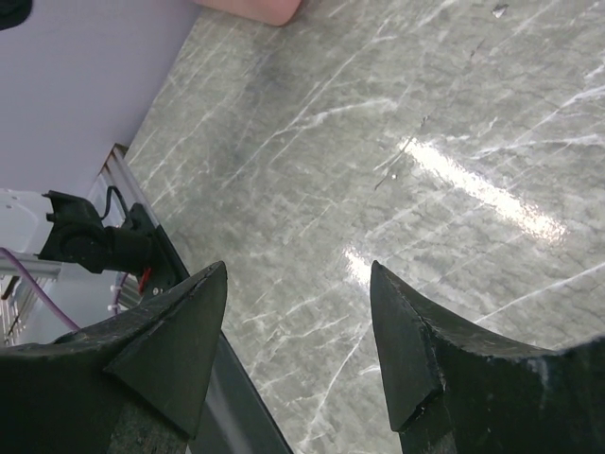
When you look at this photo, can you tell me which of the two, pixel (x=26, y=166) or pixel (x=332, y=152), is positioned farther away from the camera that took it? Pixel (x=26, y=166)
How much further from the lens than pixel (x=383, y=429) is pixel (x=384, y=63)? 0.077 metres
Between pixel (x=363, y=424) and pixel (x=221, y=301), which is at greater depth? Pixel (x=363, y=424)
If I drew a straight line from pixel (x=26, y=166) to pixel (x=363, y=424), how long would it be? 0.723 metres
